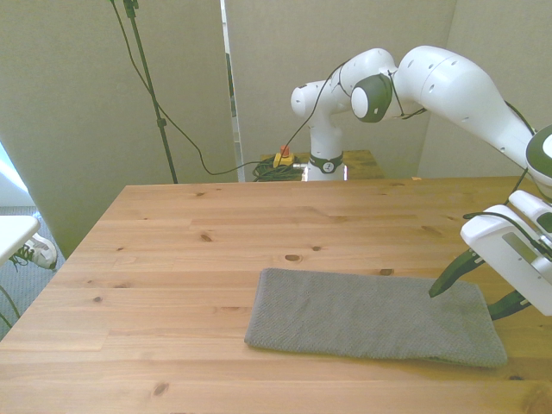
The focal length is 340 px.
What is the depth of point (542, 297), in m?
0.495
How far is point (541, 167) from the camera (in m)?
0.481
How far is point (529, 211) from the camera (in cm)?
43.9
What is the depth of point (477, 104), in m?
0.611
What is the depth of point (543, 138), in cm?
48.5
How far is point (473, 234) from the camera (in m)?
0.474
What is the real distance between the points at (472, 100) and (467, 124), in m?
0.050
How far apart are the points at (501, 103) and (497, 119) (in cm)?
2.8
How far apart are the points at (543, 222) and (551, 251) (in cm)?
6.3
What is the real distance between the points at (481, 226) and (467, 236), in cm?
2.5
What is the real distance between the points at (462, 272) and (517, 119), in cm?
33.1
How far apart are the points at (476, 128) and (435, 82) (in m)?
0.117
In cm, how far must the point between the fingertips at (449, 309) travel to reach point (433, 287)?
4.9
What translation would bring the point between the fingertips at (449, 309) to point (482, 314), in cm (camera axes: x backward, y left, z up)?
0.7, -4.9, -0.6
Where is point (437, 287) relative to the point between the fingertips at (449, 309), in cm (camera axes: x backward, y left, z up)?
1.8, 2.8, 3.9
